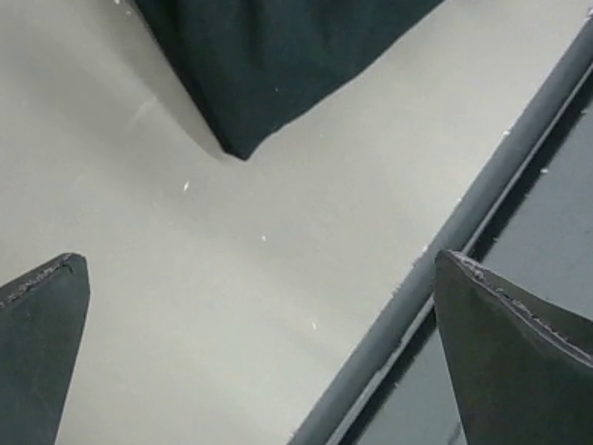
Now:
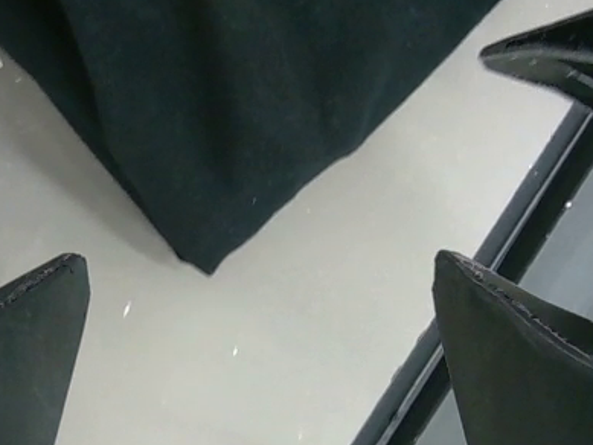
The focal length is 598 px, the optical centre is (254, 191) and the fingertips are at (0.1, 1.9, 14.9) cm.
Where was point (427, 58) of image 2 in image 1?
[404, 15]
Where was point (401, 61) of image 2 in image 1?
[381, 9]
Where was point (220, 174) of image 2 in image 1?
[254, 63]
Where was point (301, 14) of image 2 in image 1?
out of view
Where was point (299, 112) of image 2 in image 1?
[309, 29]
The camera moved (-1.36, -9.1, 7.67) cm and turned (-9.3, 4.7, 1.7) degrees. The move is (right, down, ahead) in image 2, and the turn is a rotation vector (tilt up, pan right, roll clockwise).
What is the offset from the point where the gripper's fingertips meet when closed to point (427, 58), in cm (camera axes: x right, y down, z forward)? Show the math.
In image 1: (404, 15)
Lens distortion: small
With the camera's turn undone = (404, 15) rotated by (9.3, -4.7, -1.7) degrees = (354, -97)
Shift in y = -97 − 58 = -155 px
Pixels from centre = -97 − 191 = -288 px
Depth = (focal length × move down − pixels from centre × move ahead) / shift = (598 × (-9.1) − (-288) × 7.67) / (-155) = (-5441.8 − (-2208.96)) / (-155) = -3232.84 / (-155) = 20.9 cm
Right of the camera = (x − centre x) × depth / focal length = (427 − 254) × 20.9 / 598 = 6.0 cm
Down from the camera = (y − centre y) × depth / focal length = (58 − 191) × 20.9 / 598 = -4.6 cm
Offset = (right, down, depth) − fingertips = (6.0, -4.6, 20.9) − (0.1, 1.9, 14.9) = (5.9, -6.5, 6.0) cm
Between the fingers? no
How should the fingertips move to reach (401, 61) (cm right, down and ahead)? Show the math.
In image 1: (381, 9)
Lens distortion: small
With the camera's turn undone = (381, 9) rotated by (9.3, -4.7, -1.7) degrees = (330, -103)
Shift in y = -103 − 61 = -164 px
Pixels from centre = -103 − 191 = -294 px
Depth = (focal length × move down − pixels from centre × move ahead) / shift = (598 × (-9.1) − (-294) × 7.67) / (-164) = (-5441.8 − (-2254.98)) / (-164) = -3186.82 / (-164) = 19.4 cm
Right of the camera = (x − centre x) × depth / focal length = (401 − 254) × 19.4 / 598 = 4.8 cm
Down from the camera = (y − centre y) × depth / focal length = (61 − 191) × 19.4 / 598 = -4.2 cm
Offset = (right, down, depth) − fingertips = (4.8, -4.2, 19.4) − (0.1, 1.9, 14.9) = (4.7, -6.1, 4.5) cm
Between the fingers? no
